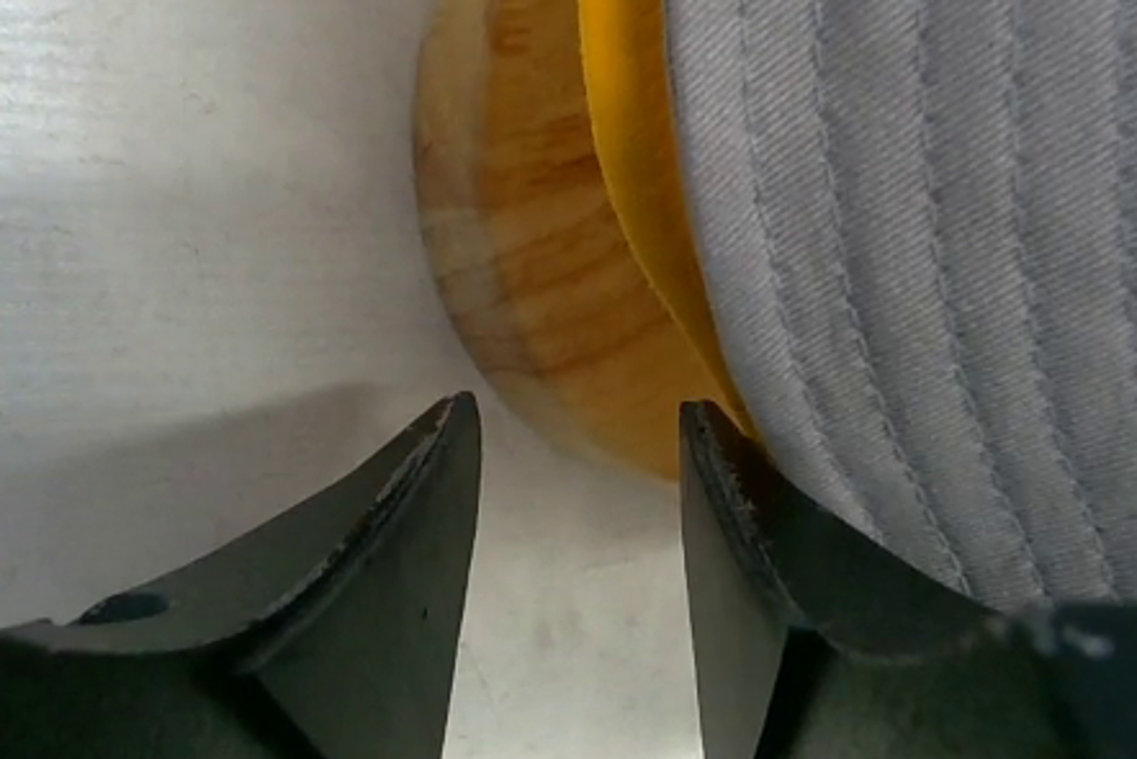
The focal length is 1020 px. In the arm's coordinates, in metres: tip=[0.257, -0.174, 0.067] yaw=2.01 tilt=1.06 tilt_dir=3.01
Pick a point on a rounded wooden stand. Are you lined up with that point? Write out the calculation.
Rounded wooden stand: at (556, 312)
Where the gripper would land, going straight down: (583, 416)
Gap right in the picture ≈ 0.017 m, ignoring height (the point only appears left of the landing spot because of the viewpoint)
Gap up in the picture ≈ 0.013 m
Picture right, in the arm's axes = (cos(yaw), sin(yaw)) = (cos(2.01), sin(2.01)) = (-0.425, 0.905)
Picture up, in the arm's axes = (-sin(yaw), cos(yaw)) = (-0.905, -0.425)
Move = gap right × picture right + gap up × picture up = 0.017 × (-0.425, 0.905) + 0.013 × (-0.905, -0.425) = (-0.019, 0.010) m
Target = tip + move = (0.257, -0.174) + (-0.019, 0.010) = (0.238, -0.164) m
Distance to move = √((-0.019)² + 0.010²) = 0.021 m
Lined up (within 0.02 m)? 0.021 ≥ 0.02, so no
